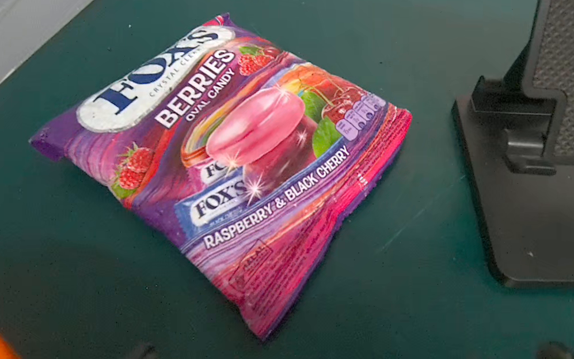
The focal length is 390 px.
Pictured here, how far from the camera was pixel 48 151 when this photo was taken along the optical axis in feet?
0.716

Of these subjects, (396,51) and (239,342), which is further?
(396,51)

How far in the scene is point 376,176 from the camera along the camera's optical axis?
201 millimetres

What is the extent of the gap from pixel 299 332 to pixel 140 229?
91mm

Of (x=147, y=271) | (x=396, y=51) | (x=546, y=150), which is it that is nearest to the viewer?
(x=546, y=150)

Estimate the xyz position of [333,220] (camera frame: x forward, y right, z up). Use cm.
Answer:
(19.0, 2.4, -1.8)

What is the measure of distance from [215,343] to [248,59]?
138 millimetres

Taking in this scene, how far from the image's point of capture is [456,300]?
17.1 centimetres

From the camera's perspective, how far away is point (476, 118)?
0.218 metres

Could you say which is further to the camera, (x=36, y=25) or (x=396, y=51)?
(x=36, y=25)

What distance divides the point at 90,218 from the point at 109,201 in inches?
0.42

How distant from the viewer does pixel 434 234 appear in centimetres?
19.0

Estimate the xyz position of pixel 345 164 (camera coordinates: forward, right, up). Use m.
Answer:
(0.192, 0.030, 0.008)

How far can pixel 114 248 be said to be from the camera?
20.0cm

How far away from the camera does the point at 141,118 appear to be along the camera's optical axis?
0.693 feet

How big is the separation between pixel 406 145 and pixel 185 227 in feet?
0.416

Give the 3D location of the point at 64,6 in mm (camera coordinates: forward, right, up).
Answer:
(337, -177, 133)

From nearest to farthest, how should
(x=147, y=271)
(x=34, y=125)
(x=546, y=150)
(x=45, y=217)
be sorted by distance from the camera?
(x=546, y=150) < (x=147, y=271) < (x=45, y=217) < (x=34, y=125)

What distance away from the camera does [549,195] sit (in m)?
0.187

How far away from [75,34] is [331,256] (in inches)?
9.58

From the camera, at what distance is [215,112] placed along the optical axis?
20.6 cm

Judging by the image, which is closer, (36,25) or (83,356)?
(83,356)
